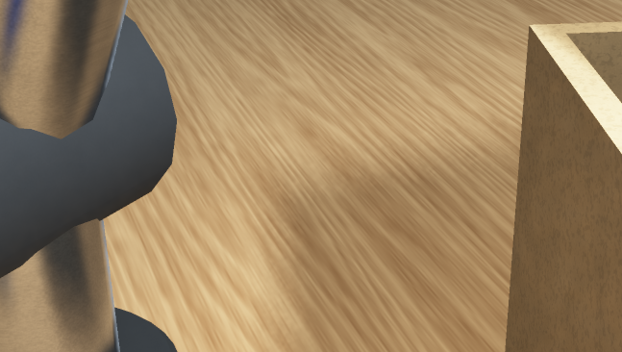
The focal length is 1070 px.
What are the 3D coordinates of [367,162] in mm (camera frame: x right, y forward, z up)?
(44, 828, 11)

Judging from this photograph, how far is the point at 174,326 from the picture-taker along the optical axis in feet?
2.07

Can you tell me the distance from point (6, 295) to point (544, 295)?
0.752 ft

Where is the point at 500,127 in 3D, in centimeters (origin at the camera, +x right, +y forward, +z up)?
(15.7, 88.2, 4.0)

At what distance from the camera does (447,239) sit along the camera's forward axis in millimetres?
716

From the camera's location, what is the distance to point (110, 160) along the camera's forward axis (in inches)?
18.15

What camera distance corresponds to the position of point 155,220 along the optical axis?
0.75 metres

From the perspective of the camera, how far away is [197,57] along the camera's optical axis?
41.32 inches

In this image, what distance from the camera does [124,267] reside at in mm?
694

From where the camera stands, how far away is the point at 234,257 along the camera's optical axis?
0.70 meters

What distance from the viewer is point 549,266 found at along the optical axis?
41.2 centimetres

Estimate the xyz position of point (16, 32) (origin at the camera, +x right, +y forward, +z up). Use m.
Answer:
(-0.108, 0.393, 0.053)

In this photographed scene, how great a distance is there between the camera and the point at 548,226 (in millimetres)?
412
